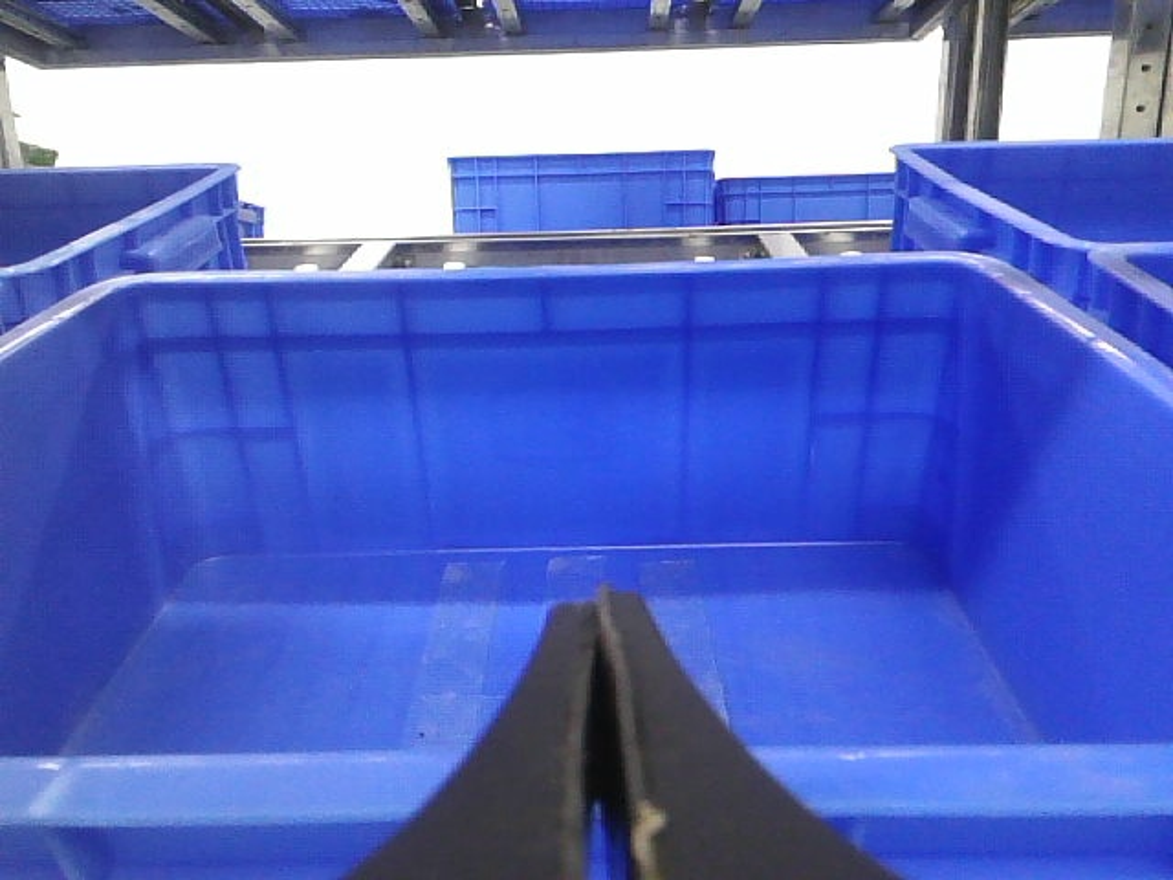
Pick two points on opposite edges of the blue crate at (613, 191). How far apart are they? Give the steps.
True size ≈ 37.5 cm
Opposite edges: (454, 195), (712, 188)
Size in the image = sqrt((712 - 454)^2 + (195 - 188)^2) = 258 px
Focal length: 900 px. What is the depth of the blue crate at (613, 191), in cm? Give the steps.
Distance = focal length * true size / size in the image = 900 * 37.5 / 258 = 130.8 cm
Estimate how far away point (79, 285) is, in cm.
48.9
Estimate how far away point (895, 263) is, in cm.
41.7
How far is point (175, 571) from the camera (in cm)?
46.1
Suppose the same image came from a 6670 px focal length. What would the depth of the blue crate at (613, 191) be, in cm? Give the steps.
Distance = focal length * true size / size in the image = 6670 * 37.5 / 258 = 969.5 cm
